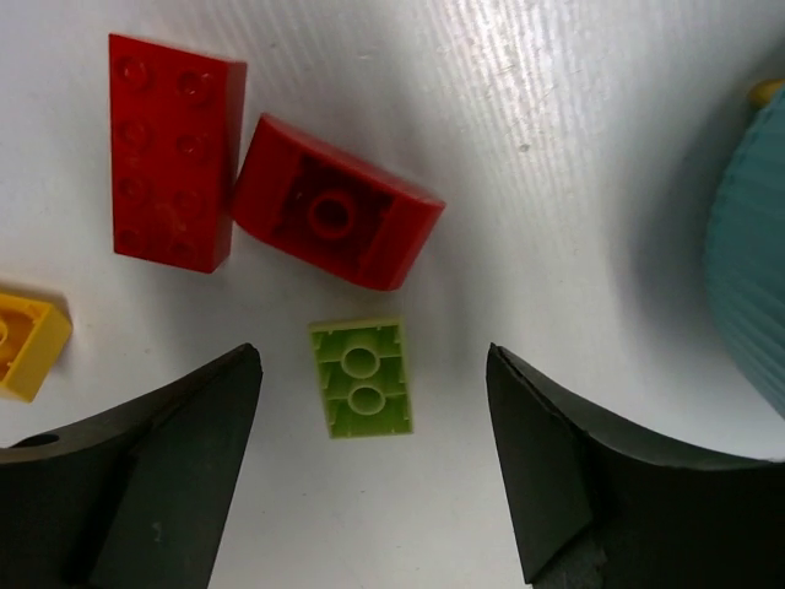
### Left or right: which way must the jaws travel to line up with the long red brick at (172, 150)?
left

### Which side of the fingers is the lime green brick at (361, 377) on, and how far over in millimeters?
left 5

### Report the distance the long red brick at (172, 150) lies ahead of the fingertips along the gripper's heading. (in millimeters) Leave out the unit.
37

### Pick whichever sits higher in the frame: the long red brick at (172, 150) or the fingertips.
the long red brick at (172, 150)

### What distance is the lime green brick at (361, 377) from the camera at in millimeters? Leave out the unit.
166

